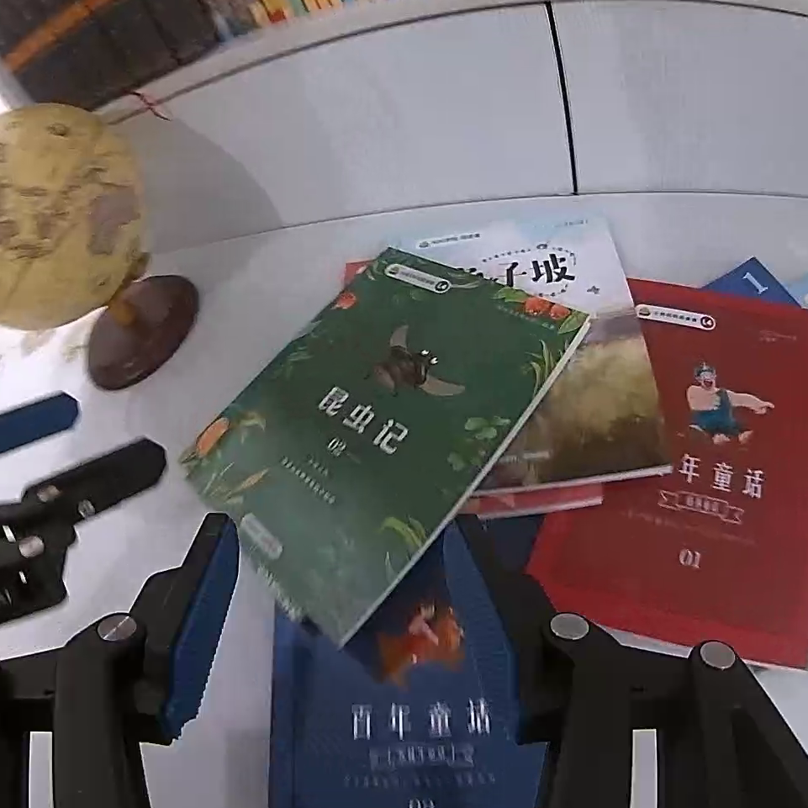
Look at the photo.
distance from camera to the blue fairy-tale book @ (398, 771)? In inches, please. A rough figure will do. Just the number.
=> 8
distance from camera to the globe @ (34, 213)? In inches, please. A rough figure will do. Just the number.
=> 11
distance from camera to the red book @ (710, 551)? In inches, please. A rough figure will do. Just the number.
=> 8
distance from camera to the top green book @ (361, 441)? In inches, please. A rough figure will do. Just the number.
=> 11
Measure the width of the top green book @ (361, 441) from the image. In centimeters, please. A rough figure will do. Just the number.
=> 22
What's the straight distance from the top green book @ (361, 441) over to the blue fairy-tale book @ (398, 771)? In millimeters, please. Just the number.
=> 179
